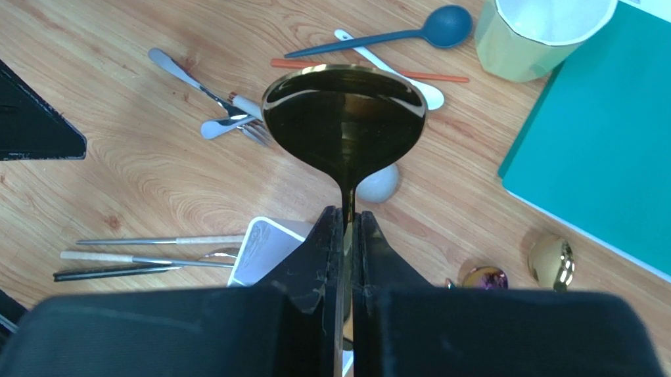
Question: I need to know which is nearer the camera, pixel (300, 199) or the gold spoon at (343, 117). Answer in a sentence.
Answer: Of pixel (300, 199) and the gold spoon at (343, 117), nearest the camera position is the gold spoon at (343, 117).

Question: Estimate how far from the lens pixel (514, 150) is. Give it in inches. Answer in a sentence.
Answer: In camera coordinates, pixel (514, 150) has a depth of 14.3 inches.

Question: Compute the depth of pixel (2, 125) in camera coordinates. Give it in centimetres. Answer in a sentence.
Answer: The depth of pixel (2, 125) is 19.9 centimetres.

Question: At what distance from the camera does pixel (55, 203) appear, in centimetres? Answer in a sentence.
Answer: Seen from the camera, pixel (55, 203) lies at a depth of 43.4 centimetres.

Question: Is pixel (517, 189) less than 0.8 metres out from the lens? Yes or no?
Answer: yes

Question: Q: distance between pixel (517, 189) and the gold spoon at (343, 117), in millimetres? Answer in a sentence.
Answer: Pixel (517, 189) and the gold spoon at (343, 117) sit about 289 millimetres from each other.

